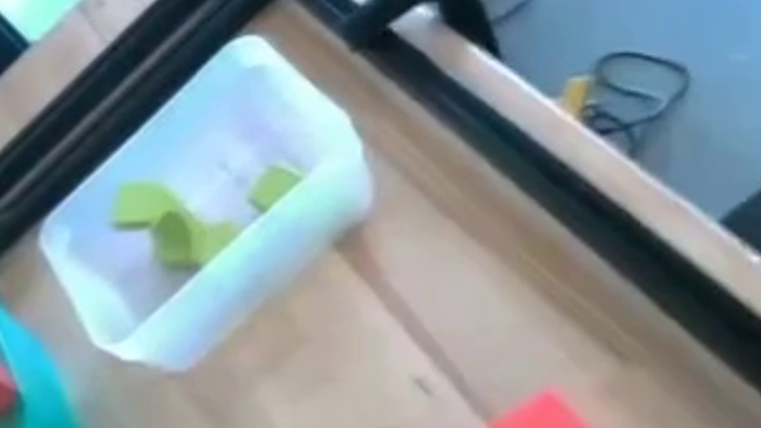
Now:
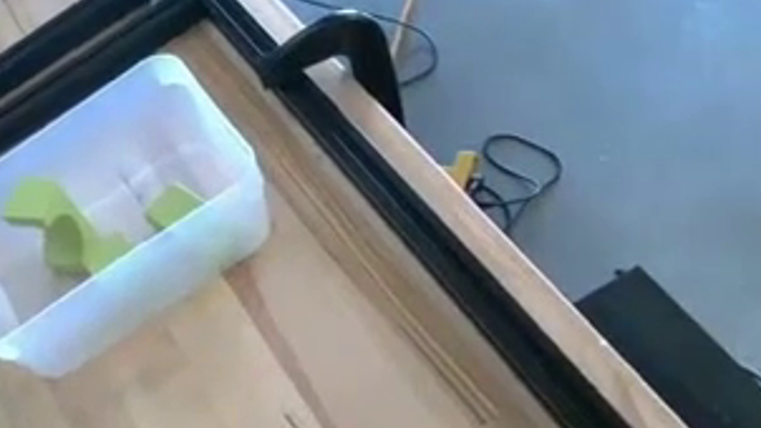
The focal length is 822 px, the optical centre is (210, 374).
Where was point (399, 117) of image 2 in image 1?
[497, 55]
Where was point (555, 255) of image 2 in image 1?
[691, 171]
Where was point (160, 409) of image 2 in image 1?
[287, 389]
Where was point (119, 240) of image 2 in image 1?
[225, 228]
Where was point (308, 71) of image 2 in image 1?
[394, 26]
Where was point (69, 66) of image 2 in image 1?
[154, 66]
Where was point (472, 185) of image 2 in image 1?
[588, 112]
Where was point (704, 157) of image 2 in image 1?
out of view
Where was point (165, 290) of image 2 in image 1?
[277, 271]
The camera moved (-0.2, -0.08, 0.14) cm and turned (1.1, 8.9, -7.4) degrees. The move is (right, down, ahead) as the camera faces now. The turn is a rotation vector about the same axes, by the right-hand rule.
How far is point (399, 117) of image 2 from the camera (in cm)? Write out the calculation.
Match in image 1: (497, 55)
Lens distortion: small
With the camera's turn undone = (497, 55) rotated by (-1.1, -8.9, 7.4) degrees = (394, 116)
Parallax in x = 394 - 399 = -5 px, too small to triangulate
Depth ~ 55.8 cm
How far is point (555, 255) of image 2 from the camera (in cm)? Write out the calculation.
Match in image 1: (691, 171)
Lens distortion: small
With the camera's turn undone = (691, 171) rotated by (-1.1, -8.9, 7.4) degrees = (550, 253)
Parallax in x = 550 - 555 = -5 px, too small to triangulate
Depth ~ 136.7 cm
